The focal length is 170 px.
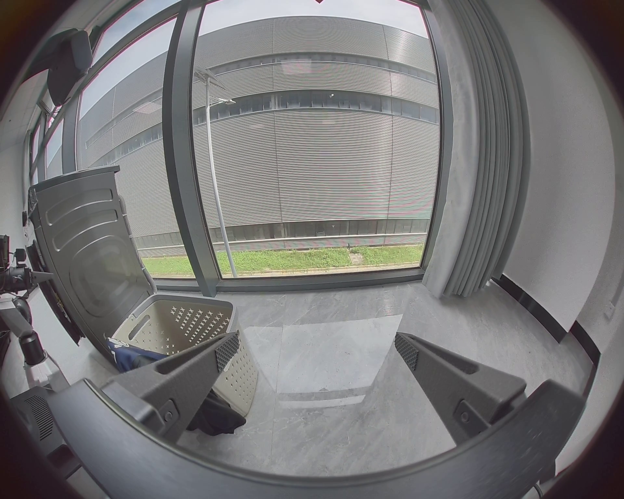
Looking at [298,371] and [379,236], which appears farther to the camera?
[379,236]

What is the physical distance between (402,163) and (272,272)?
40.81 inches

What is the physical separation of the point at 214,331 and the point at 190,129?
39.49 inches

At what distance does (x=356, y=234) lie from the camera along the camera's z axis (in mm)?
1008

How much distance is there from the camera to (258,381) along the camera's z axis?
52.6 centimetres

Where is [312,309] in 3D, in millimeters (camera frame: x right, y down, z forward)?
(-3, 328, 893)

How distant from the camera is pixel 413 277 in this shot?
3.497 feet

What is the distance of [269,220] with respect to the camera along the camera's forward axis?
37.01 inches

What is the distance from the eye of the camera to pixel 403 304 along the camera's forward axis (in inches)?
34.61

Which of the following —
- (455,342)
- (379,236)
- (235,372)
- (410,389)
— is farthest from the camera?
(379,236)

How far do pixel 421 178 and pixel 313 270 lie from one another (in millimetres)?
894

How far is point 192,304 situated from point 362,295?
34.16 inches

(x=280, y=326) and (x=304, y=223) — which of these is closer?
(x=280, y=326)

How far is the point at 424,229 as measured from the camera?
1.019m

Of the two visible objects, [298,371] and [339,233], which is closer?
[298,371]

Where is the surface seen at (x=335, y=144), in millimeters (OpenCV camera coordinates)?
(117, -540, 782)

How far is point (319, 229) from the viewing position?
3.219 feet

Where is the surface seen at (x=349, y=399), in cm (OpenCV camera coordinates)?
(12.7, 52.3, 46.3)

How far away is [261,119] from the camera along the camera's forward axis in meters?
0.703

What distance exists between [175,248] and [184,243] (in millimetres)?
302

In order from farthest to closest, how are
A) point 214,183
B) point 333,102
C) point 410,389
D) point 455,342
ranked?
point 214,183 > point 333,102 > point 455,342 > point 410,389

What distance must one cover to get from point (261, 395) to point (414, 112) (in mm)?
1527

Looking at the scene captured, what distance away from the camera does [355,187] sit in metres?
0.885
